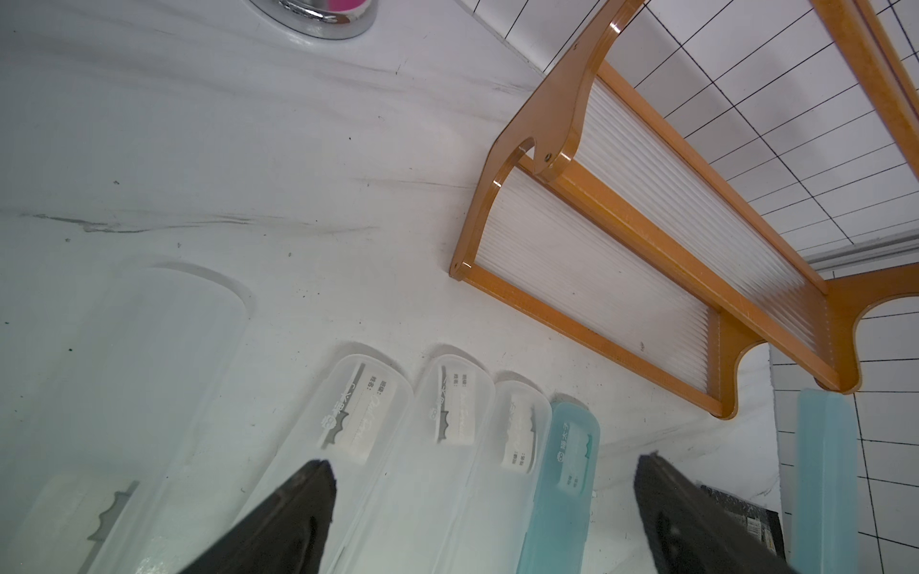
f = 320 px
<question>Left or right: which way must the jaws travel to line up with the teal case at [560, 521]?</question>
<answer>That's right.</answer>
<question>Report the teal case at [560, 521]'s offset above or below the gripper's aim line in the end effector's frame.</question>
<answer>Shift 10.4 inches down.</answer>
